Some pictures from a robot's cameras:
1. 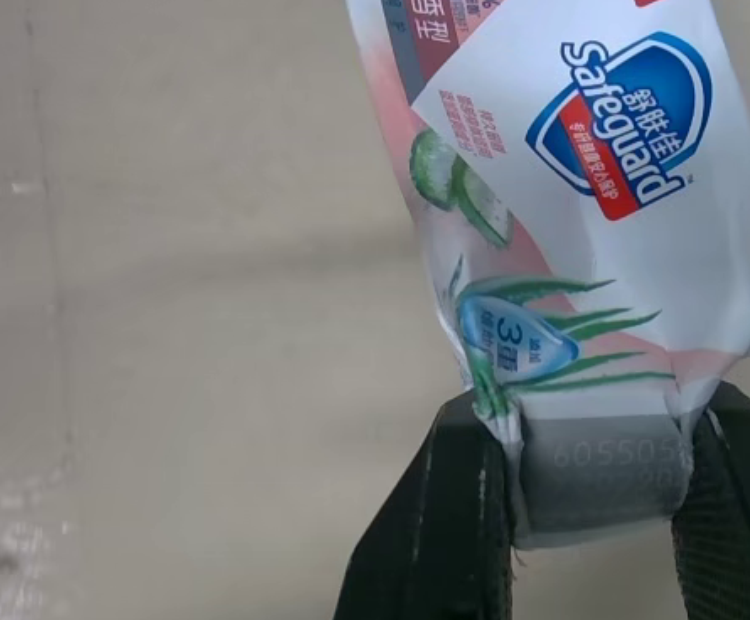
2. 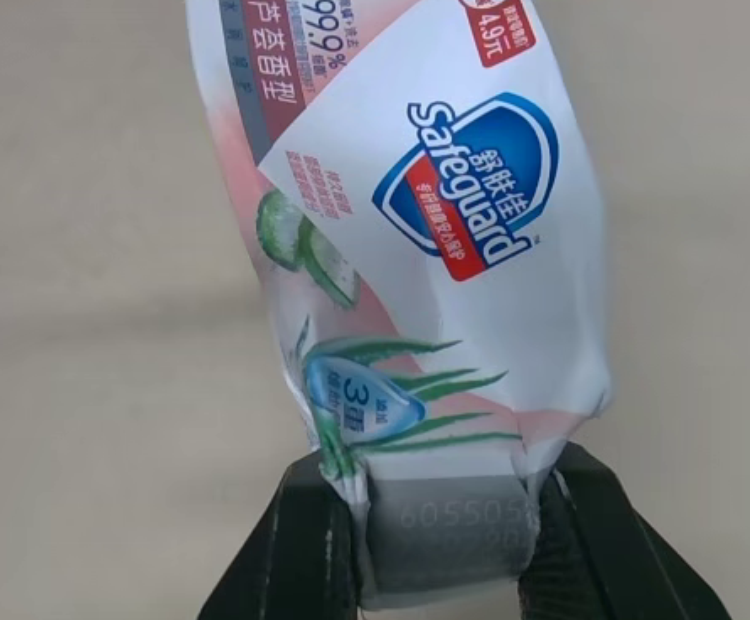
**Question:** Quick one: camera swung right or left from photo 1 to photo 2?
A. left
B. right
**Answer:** B.

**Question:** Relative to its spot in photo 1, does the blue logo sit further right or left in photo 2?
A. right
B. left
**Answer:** B.

